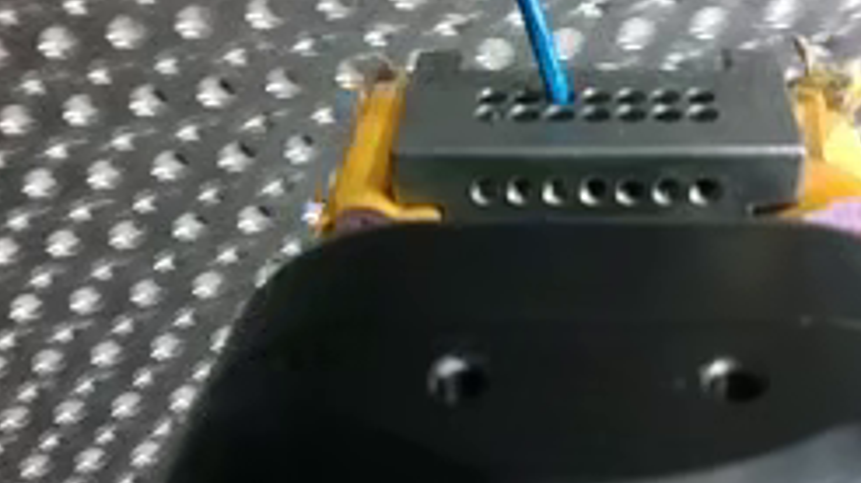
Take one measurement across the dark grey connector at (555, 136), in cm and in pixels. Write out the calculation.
True size ~ 4.7 cm
Opposite edges: (397, 135), (799, 140)
Size in pixels = sqrt((799 - 397)**2 + (140 - 135)**2) = 402 px
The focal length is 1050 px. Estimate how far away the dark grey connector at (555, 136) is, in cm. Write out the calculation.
Distance from the camera = focal length * true size / size in pixels = 1050 * 4.7 / 402 = 12.3 cm
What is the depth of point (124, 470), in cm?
36.6
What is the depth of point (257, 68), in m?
0.298
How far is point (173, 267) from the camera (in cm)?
32.7
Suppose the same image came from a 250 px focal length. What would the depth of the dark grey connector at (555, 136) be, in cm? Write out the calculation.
Distance from the camera = focal length * true size / size in pixels = 250 * 4.7 / 402 = 2.9 cm
